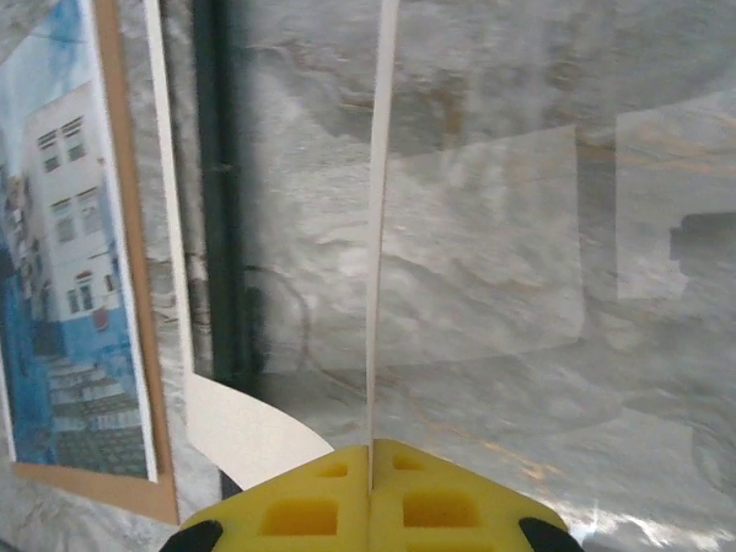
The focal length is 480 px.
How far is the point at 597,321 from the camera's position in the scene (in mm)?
187

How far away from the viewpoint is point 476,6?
0.675ft

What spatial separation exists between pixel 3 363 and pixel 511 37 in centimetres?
58.5

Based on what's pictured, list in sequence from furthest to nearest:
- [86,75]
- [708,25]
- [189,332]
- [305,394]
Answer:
[86,75] > [189,332] > [305,394] > [708,25]

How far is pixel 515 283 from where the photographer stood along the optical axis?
0.203 m

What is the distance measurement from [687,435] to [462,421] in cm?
8.7

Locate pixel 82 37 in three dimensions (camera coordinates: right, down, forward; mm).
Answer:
(-226, -189, 378)

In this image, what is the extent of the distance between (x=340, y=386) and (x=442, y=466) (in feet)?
0.604

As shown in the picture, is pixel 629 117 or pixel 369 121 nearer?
pixel 629 117

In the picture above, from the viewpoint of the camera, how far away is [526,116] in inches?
7.76

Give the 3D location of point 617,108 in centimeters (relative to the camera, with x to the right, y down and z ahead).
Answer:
(9.3, -6.2, 17.9)

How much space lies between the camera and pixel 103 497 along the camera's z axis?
407 millimetres

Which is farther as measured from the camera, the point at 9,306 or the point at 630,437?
the point at 9,306

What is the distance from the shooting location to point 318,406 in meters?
0.267

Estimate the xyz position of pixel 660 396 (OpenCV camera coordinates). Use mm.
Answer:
(108, 45, 176)

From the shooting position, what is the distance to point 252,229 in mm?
288

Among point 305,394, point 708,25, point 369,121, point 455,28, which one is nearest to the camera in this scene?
point 708,25

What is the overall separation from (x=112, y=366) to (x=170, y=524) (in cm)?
13.1

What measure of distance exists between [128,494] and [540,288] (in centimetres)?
37.0

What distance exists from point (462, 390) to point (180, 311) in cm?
21.0

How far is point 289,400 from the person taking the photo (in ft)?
0.917

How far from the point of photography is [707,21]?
0.534 feet
